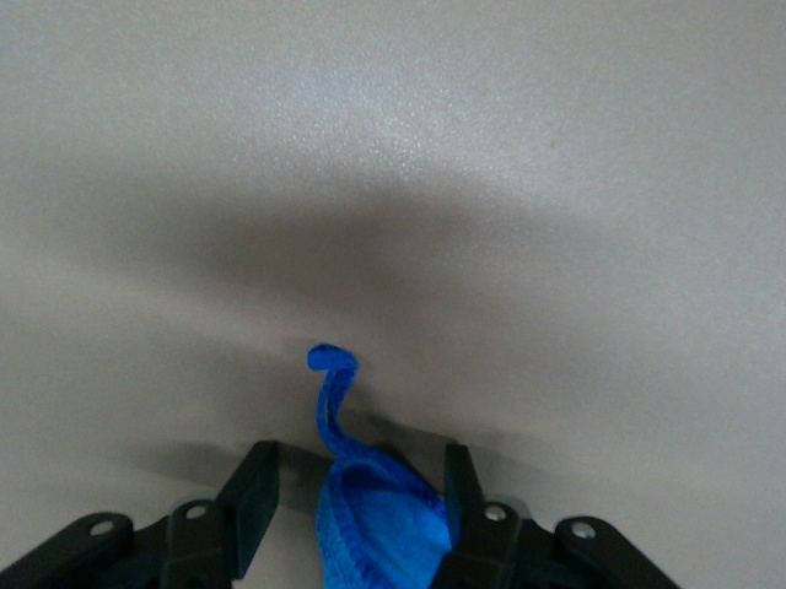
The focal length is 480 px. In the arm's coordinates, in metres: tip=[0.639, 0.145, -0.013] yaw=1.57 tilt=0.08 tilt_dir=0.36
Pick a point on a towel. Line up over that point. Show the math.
Towel: pixel (367, 523)
Spot straight below the gripper: (364, 469)
Gap right in the image ≈ 0.001 m
Gap up in the image ≈ -0.002 m
Image right, in the arm's axes = (cos(yaw), sin(yaw)) = (cos(1.57), sin(1.57)) = (0.001, 1.000)
Image up, in the arm's axes = (-sin(yaw), cos(yaw)) = (-1.000, 0.001)
Move = gap right * image right + gap up * image up = 0.001 * (0.001, 1.000) + (-0.002) * (-1.000, 0.001) = (0.002, 0.001) m
Goal = tip + move = (0.639, 0.145) + (0.002, 0.001) = (0.641, 0.146) m
Length of the move = sqrt(0.002^2 + 0.001^2) = 0.002 m
Lined up before moving (within 0.02 m)? 0.002 < 0.02, so yes
